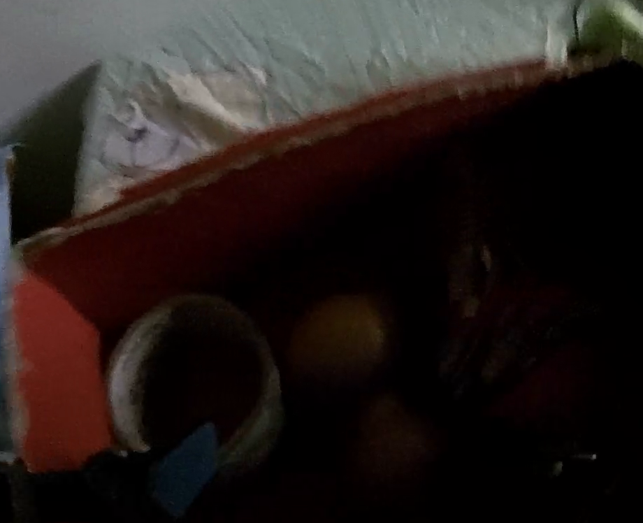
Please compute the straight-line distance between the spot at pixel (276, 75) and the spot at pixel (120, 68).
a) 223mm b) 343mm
a
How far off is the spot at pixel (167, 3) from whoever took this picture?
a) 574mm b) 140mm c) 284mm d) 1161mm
a
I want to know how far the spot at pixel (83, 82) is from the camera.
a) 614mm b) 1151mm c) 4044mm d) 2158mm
a
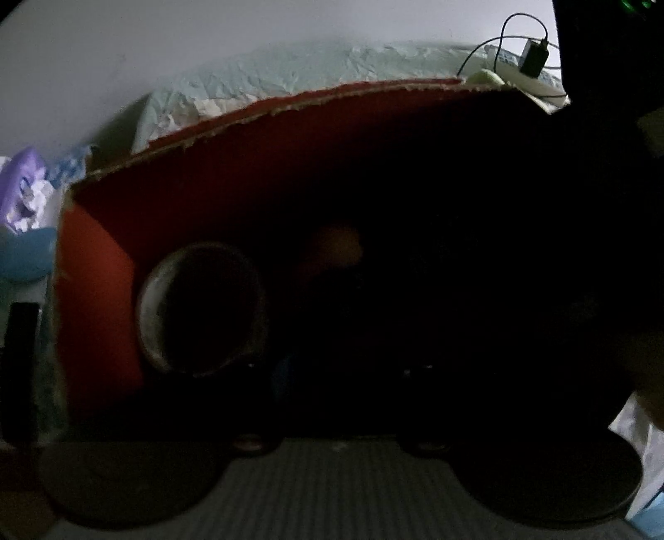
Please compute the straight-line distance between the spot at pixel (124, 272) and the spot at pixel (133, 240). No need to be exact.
19mm
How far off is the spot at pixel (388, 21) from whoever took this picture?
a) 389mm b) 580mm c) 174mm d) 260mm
a
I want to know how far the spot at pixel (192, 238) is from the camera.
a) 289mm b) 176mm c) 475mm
b
